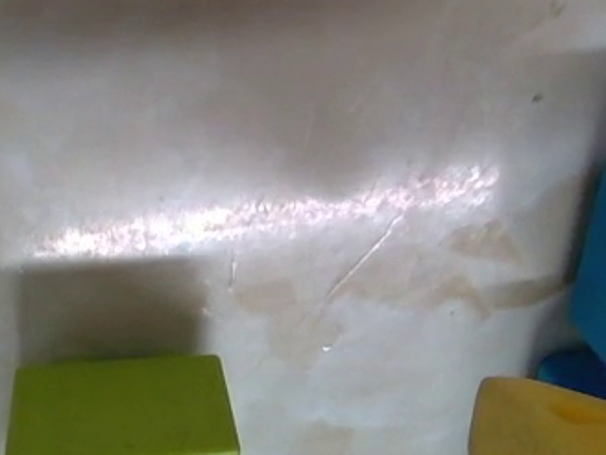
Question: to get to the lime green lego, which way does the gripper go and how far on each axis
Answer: Estimate: 15 mm to the left, 8 mm down and 0 mm forward.

